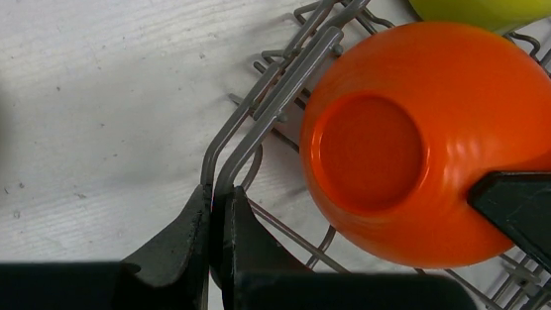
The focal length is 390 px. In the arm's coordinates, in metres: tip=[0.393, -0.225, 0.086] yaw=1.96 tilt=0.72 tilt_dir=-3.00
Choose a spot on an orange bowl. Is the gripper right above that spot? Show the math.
Orange bowl: pixel (428, 107)
Where the gripper would land: (195, 171)
Gap right in the image ≈ 0.067 m
Gap up in the image ≈ 0.040 m
Image right, in the arm's axes = (cos(yaw), sin(yaw)) = (cos(1.96), sin(1.96)) = (-0.379, 0.925)
Image up, in the arm's axes = (-sin(yaw), cos(yaw)) = (-0.925, -0.379)
Move = gap right × image right + gap up × image up = 0.067 × (-0.379, 0.925) + 0.040 × (-0.925, -0.379) = (-0.062, 0.047) m
New position = tip + move = (0.393, -0.225) + (-0.062, 0.047) = (0.331, -0.178) m
Length of the move = √((-0.062)² + 0.047²) = 0.078 m
Lined up (within 0.02 m)? 0.078 ≥ 0.02, so no
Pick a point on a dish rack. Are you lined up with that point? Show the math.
Dish rack: pixel (523, 293)
Where the gripper would land: (195, 171)
Gap right in the image ≈ 0.251 m
Gap up in the image ≈ -0.106 m
Image right, in the arm's axes = (cos(yaw), sin(yaw)) = (cos(1.96), sin(1.96)) = (-0.379, 0.925)
Image up, in the arm's axes = (-sin(yaw), cos(yaw)) = (-0.925, -0.379)
Move = gap right × image right + gap up × image up = 0.251 × (-0.379, 0.925) + (-0.106) × (-0.925, -0.379) = (0.003, 0.272) m
New position = tip + move = (0.393, -0.225) + (0.003, 0.272) = (0.396, 0.047) m
Length of the move = √(0.003² + 0.272²) = 0.272 m
Lined up (within 0.02 m)? 0.272 ≥ 0.02, so no
